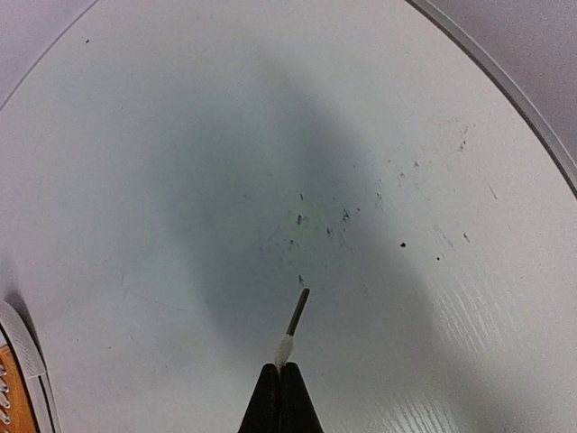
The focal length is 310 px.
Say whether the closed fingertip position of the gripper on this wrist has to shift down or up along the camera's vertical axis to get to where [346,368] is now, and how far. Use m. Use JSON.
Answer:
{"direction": "down", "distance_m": 0.032}

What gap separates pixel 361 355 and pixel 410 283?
1.85 inches

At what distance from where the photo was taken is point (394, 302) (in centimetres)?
15.5

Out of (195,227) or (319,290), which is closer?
(319,290)

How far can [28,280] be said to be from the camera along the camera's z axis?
23.6cm

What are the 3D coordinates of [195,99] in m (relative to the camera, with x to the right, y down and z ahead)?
(-0.064, -0.086, 0.212)

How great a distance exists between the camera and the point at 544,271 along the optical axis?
0.133 meters

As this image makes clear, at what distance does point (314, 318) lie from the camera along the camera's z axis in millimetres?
164

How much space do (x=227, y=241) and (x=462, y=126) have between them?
0.159 metres

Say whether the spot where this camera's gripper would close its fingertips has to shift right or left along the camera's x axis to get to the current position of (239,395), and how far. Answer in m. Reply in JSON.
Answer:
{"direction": "left", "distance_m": 0.028}

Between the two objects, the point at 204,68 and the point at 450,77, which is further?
the point at 204,68

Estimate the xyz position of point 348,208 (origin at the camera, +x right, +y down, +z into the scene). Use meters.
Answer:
(0.037, -0.005, 0.170)

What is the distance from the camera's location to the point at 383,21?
0.605ft

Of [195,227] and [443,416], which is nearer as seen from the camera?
[443,416]

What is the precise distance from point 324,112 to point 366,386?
163mm

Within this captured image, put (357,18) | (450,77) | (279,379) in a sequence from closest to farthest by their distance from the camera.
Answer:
(279,379) → (450,77) → (357,18)

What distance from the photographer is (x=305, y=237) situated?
0.569 ft

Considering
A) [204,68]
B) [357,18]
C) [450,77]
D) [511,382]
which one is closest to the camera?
[511,382]

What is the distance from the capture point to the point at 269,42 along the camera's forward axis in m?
0.205

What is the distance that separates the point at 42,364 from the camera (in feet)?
0.692

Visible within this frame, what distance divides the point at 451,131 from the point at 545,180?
0.069 m

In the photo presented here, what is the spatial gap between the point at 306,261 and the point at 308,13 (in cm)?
18.2

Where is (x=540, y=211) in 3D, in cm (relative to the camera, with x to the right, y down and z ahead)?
(15.2, -0.3, 13.9)

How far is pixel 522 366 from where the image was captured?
0.414 ft

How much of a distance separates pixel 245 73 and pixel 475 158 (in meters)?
0.162

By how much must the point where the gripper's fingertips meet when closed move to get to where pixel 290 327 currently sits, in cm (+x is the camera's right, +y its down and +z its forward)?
(0.3, 1.1, 7.3)

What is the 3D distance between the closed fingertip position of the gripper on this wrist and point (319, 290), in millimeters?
75
